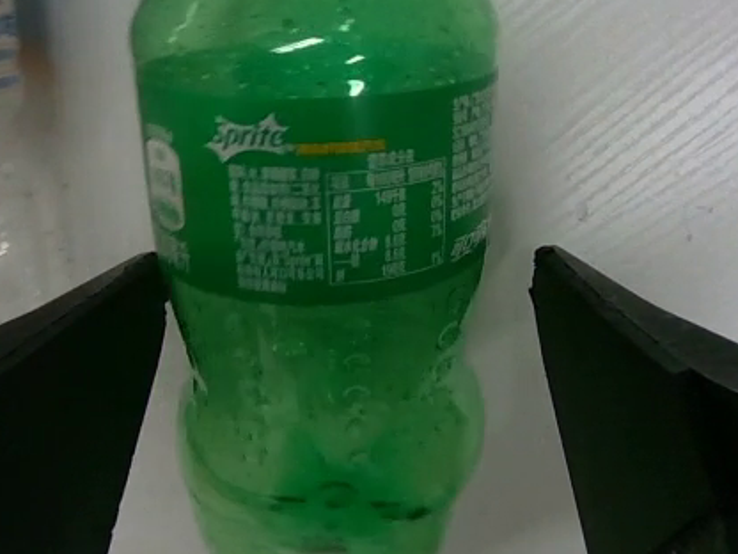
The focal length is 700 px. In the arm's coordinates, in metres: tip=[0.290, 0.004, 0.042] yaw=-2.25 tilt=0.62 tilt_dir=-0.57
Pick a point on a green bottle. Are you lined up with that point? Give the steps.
Green bottle: pixel (318, 189)
Going straight down, the gripper lands at: (349, 266)
Gap right in the picture: about 0.000 m
Gap up in the picture: about 0.028 m
Picture right, in the arm's axes = (cos(yaw), sin(yaw)) = (cos(-2.25), sin(-2.25)) = (-0.628, -0.778)
Picture up, in the arm's axes = (-sin(yaw), cos(yaw)) = (0.778, -0.628)
Move = gap right * picture right + gap up * picture up = 0.000 * (-0.628, -0.778) + 0.028 * (0.778, -0.628) = (0.022, -0.018) m
New position = tip + move = (0.290, 0.004) + (0.022, -0.018) = (0.312, -0.014) m
Distance to move = sqrt(0.022^2 + (-0.018)^2) = 0.028 m
Lined up (within 0.02 m)? 0.028 >= 0.02, so no
